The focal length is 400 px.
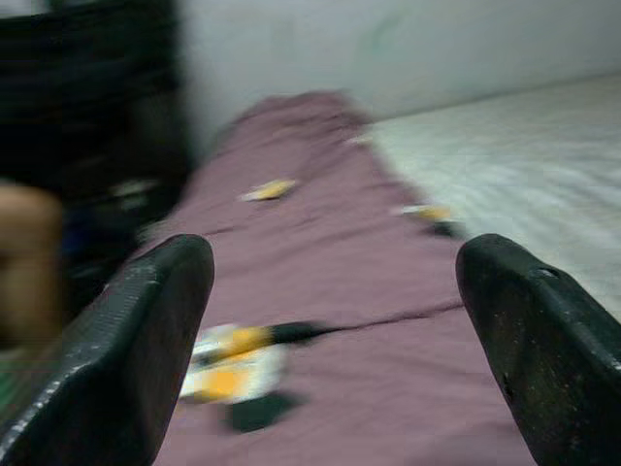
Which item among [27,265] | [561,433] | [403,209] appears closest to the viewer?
[561,433]

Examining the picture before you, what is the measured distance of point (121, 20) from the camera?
2.935 feet

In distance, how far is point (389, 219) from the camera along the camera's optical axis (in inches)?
18.62

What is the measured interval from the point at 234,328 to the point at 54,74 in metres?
0.916

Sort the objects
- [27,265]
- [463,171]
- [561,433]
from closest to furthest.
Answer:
1. [561,433]
2. [463,171]
3. [27,265]

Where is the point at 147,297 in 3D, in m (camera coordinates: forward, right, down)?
(0.066, -0.028, 0.011)

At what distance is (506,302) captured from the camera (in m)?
0.078

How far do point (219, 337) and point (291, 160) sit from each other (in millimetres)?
603

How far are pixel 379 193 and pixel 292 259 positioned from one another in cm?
20.9

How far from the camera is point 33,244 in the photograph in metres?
0.826

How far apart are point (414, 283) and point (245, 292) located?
158 mm

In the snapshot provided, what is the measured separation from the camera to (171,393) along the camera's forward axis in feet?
0.247

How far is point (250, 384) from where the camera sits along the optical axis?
10.07 inches

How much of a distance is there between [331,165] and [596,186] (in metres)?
0.432

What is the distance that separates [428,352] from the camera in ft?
0.852

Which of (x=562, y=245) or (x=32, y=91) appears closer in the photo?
(x=562, y=245)

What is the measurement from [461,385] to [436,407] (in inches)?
0.86

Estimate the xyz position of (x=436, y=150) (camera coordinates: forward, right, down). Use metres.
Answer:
(0.827, 0.258, -0.173)

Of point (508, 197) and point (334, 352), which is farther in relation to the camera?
point (508, 197)

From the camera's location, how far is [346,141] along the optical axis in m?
0.929

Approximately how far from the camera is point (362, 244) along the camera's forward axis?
0.424m

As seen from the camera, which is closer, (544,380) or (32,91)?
(544,380)

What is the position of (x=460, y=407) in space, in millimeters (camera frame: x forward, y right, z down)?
(214, 80, 95)
